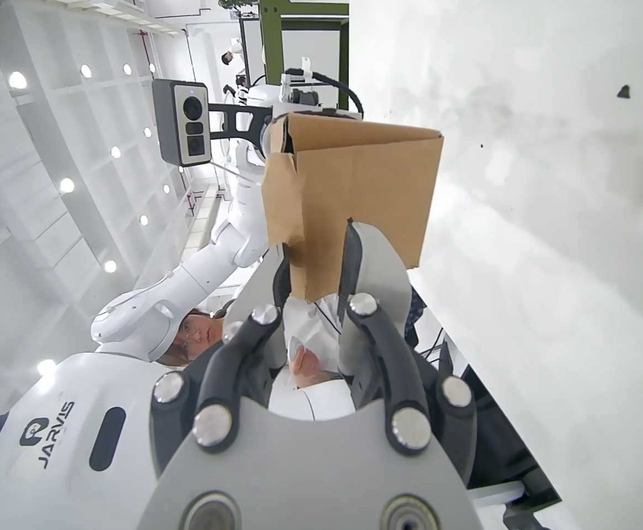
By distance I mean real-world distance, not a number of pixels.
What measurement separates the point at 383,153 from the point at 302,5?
0.766 metres

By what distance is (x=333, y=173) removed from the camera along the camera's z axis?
122mm

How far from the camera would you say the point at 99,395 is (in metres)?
0.319

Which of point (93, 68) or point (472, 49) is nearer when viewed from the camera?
point (472, 49)

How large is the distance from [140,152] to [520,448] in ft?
22.672

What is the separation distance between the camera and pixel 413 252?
170 mm

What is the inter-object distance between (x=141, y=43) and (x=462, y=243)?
8.009m

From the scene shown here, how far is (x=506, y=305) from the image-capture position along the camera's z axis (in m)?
0.254

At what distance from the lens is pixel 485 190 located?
9.83 inches

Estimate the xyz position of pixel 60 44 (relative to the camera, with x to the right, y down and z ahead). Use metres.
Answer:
(-3.999, -3.324, 3.289)

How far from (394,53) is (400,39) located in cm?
2.2

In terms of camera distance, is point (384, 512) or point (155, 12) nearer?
point (384, 512)

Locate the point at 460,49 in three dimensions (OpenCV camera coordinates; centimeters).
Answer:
(13.9, -21.5, 23.2)

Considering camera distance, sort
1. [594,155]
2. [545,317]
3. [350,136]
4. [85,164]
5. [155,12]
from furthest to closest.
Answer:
1. [155,12]
2. [85,164]
3. [545,317]
4. [594,155]
5. [350,136]

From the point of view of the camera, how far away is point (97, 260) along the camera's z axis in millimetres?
4146

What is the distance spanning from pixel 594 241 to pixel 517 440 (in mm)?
634

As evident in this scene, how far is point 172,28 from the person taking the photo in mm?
4913

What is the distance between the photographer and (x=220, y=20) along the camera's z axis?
485.5 centimetres

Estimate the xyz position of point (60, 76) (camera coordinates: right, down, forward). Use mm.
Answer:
(-3940, -2814, 3360)

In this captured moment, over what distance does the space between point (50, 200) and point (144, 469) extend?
4.941 metres

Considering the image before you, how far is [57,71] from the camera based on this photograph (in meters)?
3.298

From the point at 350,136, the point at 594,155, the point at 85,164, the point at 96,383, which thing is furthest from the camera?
the point at 85,164

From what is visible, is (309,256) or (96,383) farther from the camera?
(96,383)
